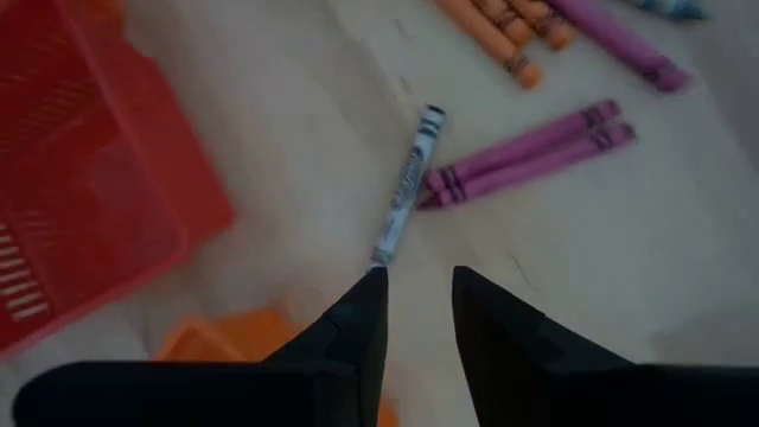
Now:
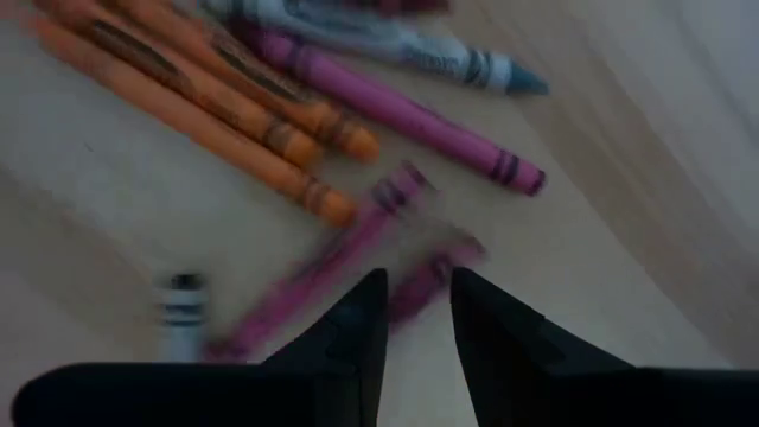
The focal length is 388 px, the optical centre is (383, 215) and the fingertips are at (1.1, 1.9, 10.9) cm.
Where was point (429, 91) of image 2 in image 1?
[614, 10]
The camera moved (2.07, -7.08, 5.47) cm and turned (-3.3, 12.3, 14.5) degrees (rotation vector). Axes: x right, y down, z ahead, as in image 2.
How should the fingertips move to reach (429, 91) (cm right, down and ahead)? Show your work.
Match in image 1: (614, 10)
Lens distortion: small
With the camera's turn undone = (614, 10) rotated by (3.3, -12.3, -14.5) degrees = (463, -40)
Shift in y = -40 - 91 = -131 px
Pixels from centre = -40 - 215 = -255 px
Depth = (focal length · move down - pixels from centre · move ahead) / shift = (388 · (-7.08) - (-255) · 5.47) / (-131) = (-2747.04 - (-1394.85)) / (-131) = -1352.19 / (-131) = 10.3 cm
Right of the camera = (x - centre x) · depth / focal length = (429 - 383) · 10.3 / 388 = 1.2 cm
Down from the camera = (y - centre y) · depth / focal length = (91 - 215) · 10.3 / 388 = -3.3 cm
Offset = (right, down, depth) - fingertips = (1.2, -3.3, 10.3) - (1.1, 1.9, 10.9) = (0.1, -5.2, -0.6) cm
Between the fingers? no
